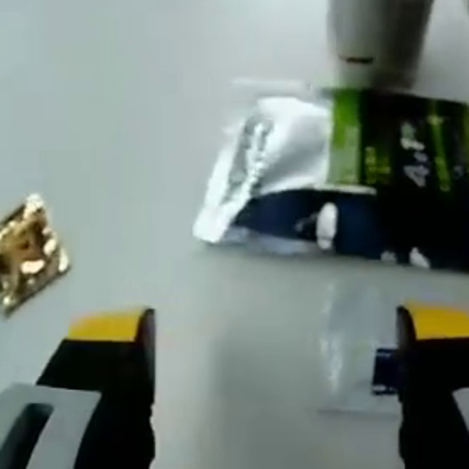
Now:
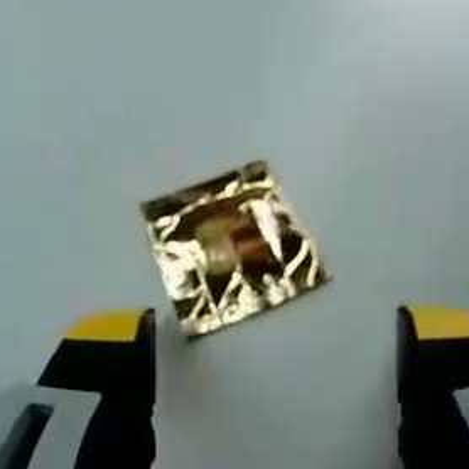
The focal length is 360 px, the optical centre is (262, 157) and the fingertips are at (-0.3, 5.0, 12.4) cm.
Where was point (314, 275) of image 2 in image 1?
[60, 274]
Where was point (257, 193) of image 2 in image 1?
[33, 218]
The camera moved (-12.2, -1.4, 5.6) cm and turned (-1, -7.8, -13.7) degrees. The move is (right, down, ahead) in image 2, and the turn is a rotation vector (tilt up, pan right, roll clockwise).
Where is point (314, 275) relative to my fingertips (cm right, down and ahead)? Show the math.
Match in image 1: (60, 274)
Lens distortion: too large to triangulate
Depth ≈ 13.4 cm
Right of the camera ≈ 2.0 cm
Down from the camera ≈ 4.6 cm
From the fingertips = (right, down, depth) − fingertips = (2.0, 4.6, 13.4) − (-0.3, 5.0, 12.4) = (2.3, -0.4, 1.0) cm
Is that point where the fingertips would close? maybe
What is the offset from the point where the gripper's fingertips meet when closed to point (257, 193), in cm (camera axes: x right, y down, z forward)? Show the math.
Match in image 1: (33, 218)
Lens distortion: too large to triangulate
Depth ≈ 15.8 cm
Right of the camera = (x − centre x) × depth ÷ focal length = (257 − 262) × 15.8 ÷ 360 = -0.2 cm
Down from the camera = (y − centre y) × depth ÷ focal length = (193 − 157) × 15.8 ÷ 360 = 1.6 cm
From the fingertips = (right, down, depth) − fingertips = (-0.2, 1.6, 15.8) − (-0.3, 5.0, 12.4) = (0.1, -3.4, 3.4) cm
Is that point where the fingertips would close? no
